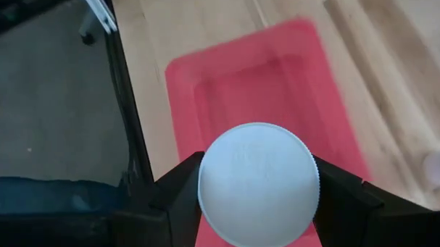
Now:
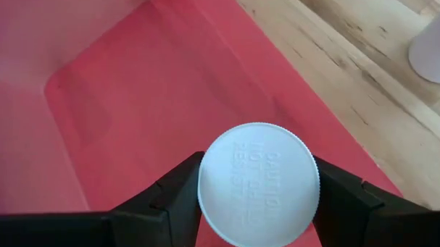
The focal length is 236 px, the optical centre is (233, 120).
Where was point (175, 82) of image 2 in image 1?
[280, 119]
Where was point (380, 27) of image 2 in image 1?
[415, 137]
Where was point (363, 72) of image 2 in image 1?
[394, 159]
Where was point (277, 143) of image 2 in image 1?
moved
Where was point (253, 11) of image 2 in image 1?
[343, 95]
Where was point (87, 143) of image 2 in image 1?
[213, 134]
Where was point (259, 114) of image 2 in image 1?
[326, 159]
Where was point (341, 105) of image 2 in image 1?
[374, 173]
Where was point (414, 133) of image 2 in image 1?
hidden
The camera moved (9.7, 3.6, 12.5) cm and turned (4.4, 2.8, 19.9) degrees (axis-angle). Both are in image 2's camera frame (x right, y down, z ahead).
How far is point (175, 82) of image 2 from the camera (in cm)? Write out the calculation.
In image 1: (280, 119)
Lens distortion: small
With the camera's turn undone = (280, 119) rotated by (-4.4, -2.8, -19.9) degrees = (268, 123)
Parallax in x = 268 - 175 = 93 px
Pixels from centre = 268 - 233 = 35 px
Depth = (focal length × move right - pixels from centre × move ahead) / parallax = (236 × 9.7 - 35 × 12.5) / 93 = (2289.2 - 437.5) / 93 = 1851.7 / 93 = 19.9 cm
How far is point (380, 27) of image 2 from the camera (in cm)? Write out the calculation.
In image 1: (415, 137)
Lens distortion: small
With the camera's turn undone = (415, 137) rotated by (-4.4, -2.8, -19.9) degrees = (395, 95)
Parallax in y = 95 - 27 = 68 px
Pixels from centre = 95 - 120 = -25 px
Depth = (focal length × move down - pixels from centre × move ahead) / parallax = (236 × 3.6 - (-25) × 12.5) / 68 = (849.6 - (-312.5)) / 68 = 1162.1 / 68 = 17.1 cm
